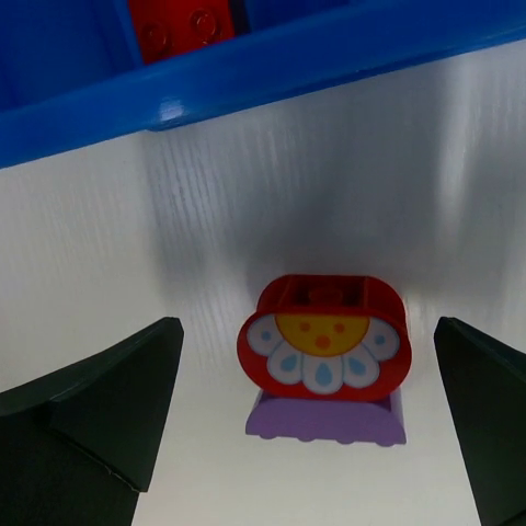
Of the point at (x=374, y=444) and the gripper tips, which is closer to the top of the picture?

The gripper tips.

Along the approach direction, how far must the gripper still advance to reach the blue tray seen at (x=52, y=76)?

2.6 cm.

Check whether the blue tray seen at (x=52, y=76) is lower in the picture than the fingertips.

No.

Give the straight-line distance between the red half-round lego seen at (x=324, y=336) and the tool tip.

0.8 cm.

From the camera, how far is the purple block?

16.4 cm.

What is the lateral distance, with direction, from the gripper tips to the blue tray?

6.3 cm left.

